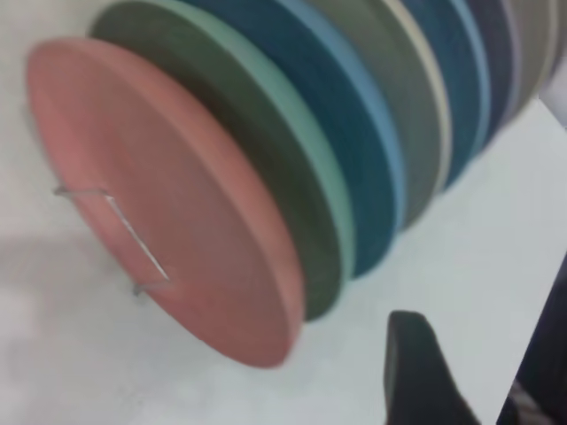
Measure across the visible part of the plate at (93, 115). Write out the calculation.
Physical span ≈ 17.5 cm
Opposite edges: (48, 42), (292, 346)
Apparent span = √((292 − 48)² + (346 − 42)²) = 390 px
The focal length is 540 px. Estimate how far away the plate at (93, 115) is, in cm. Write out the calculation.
Depth = focal length × physical span / apparent span = 540 × 17.5 / 390 = 24.2 cm
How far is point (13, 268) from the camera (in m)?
0.347
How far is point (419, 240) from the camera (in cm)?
50.1
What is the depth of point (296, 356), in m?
0.433
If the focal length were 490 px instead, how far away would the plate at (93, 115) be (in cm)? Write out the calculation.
Depth = focal length × physical span / apparent span = 490 × 17.5 / 390 = 22.0 cm
